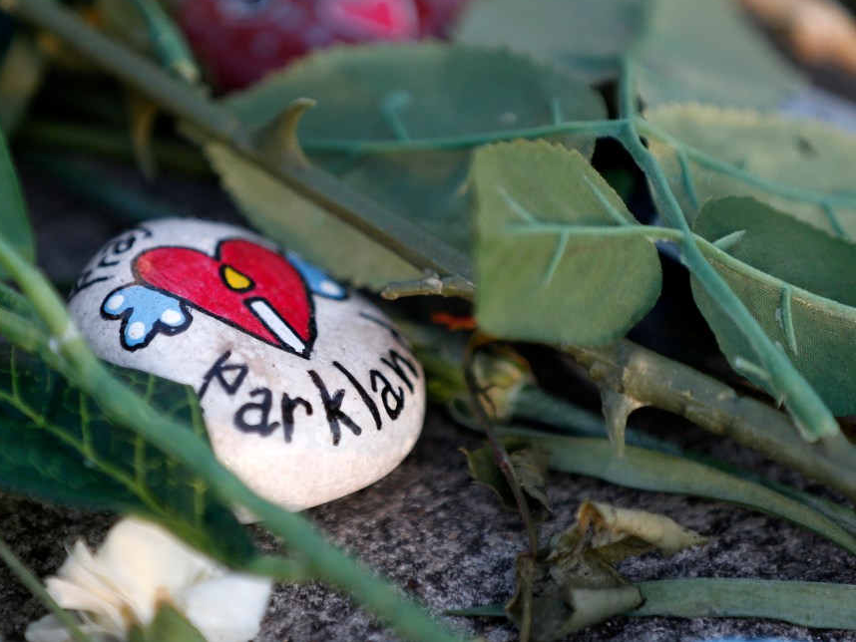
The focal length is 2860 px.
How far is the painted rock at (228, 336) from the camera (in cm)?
43.4
